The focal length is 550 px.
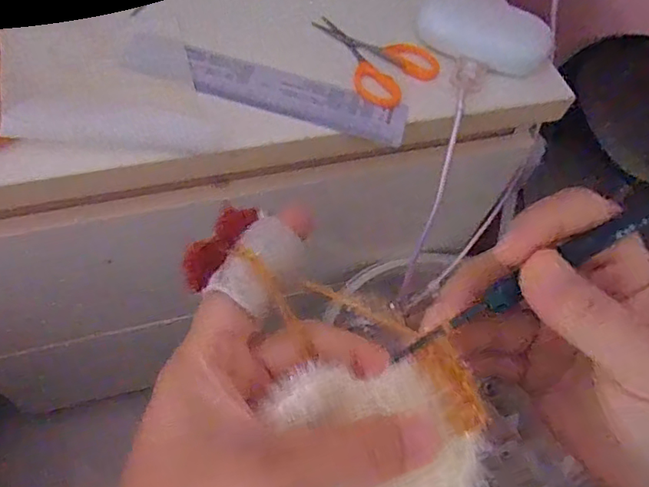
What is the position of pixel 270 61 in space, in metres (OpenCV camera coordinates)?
(-0.038, -0.129, 0.388)

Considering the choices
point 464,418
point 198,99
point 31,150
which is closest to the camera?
point 464,418

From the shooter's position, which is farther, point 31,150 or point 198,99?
point 198,99

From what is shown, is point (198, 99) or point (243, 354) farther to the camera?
point (198, 99)

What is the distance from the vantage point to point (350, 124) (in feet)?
1.204

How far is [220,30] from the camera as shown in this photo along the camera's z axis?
15.75 inches

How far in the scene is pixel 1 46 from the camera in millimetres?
339

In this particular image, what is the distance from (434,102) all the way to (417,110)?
1.5 centimetres

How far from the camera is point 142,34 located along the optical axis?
0.383 metres

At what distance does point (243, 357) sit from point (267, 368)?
15mm

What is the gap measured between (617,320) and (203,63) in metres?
0.299

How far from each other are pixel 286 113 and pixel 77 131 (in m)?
0.132

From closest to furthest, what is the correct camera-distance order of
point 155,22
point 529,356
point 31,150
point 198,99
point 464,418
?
point 464,418, point 529,356, point 31,150, point 198,99, point 155,22

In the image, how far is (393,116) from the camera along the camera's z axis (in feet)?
1.231

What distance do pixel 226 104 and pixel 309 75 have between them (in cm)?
6.6

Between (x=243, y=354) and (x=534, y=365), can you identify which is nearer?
(x=243, y=354)

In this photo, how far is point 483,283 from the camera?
7.78 inches

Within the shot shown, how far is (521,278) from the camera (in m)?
0.196

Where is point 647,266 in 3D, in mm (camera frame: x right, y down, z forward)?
(119, 9, 213)

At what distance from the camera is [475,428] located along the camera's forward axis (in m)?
0.191

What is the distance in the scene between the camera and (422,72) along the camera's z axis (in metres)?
0.396

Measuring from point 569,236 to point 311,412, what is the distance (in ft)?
0.357

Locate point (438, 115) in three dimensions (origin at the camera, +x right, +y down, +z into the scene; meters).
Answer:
(0.077, -0.088, 0.383)
